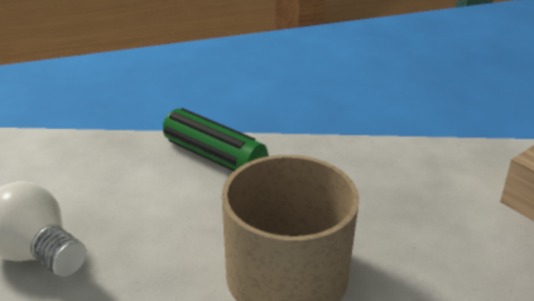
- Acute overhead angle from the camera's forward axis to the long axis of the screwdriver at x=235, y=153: 54°
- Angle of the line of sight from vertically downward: 56°
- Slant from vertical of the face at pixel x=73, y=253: 0°
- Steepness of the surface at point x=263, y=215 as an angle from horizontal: 89°
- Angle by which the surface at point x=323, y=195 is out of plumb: 1°
